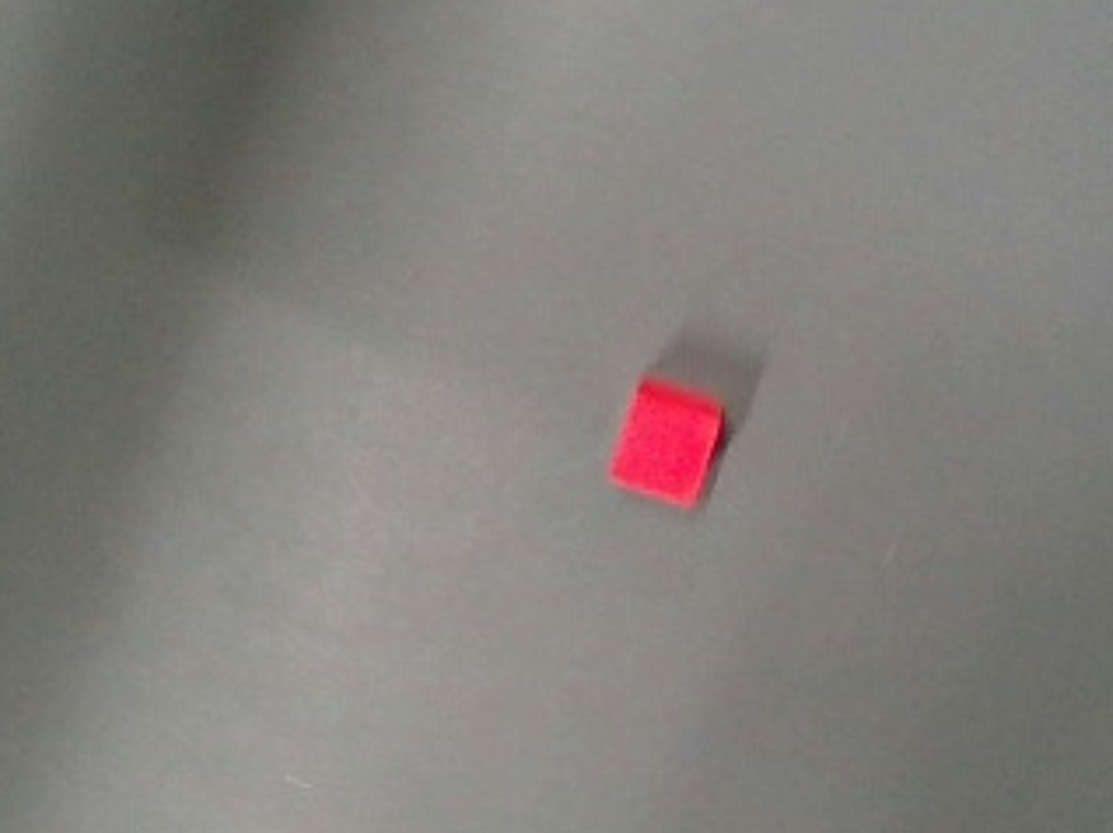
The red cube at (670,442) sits 55.6 centimetres from the camera.
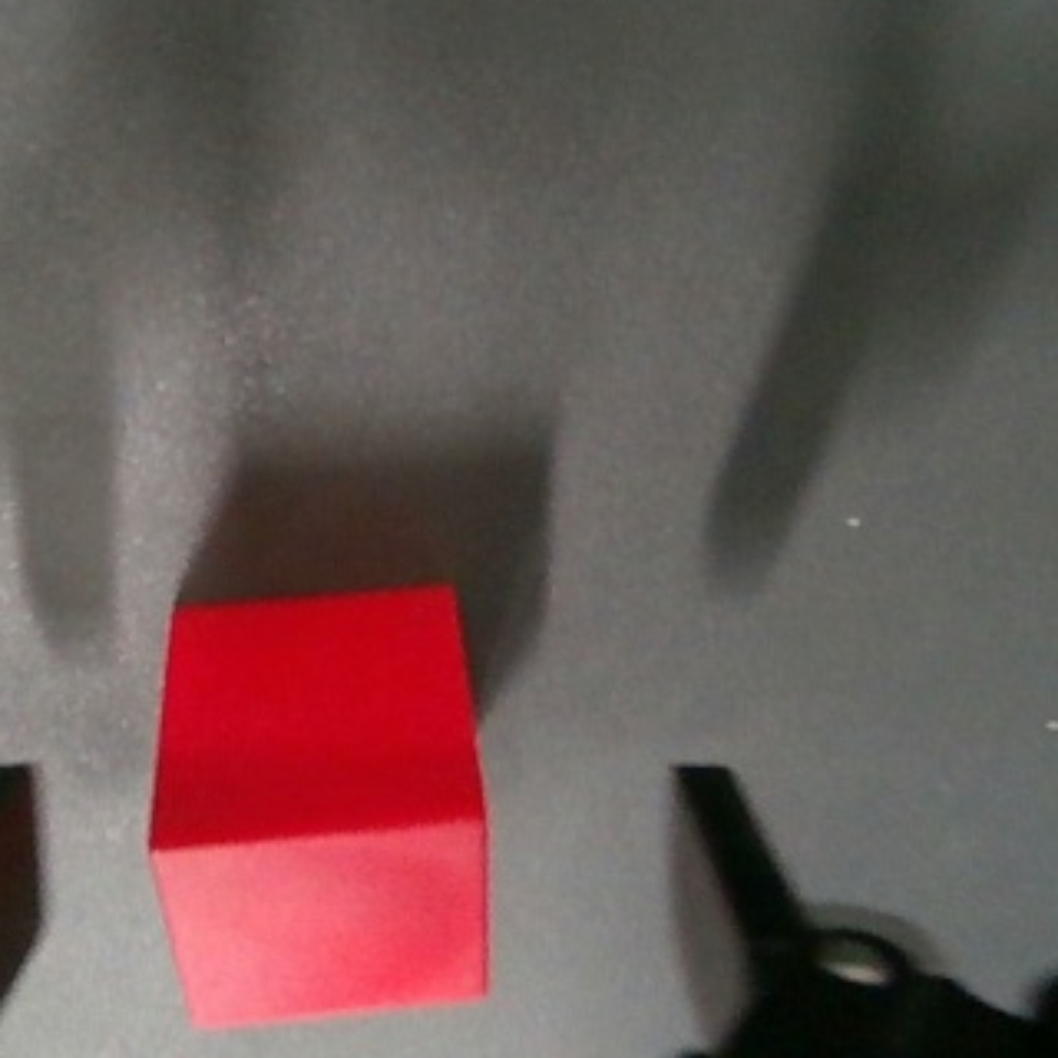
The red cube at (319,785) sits 13.4 centimetres from the camera.
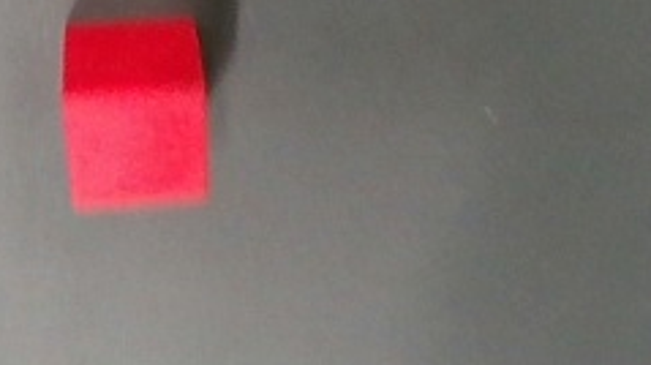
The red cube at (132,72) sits 25.7 centimetres from the camera.
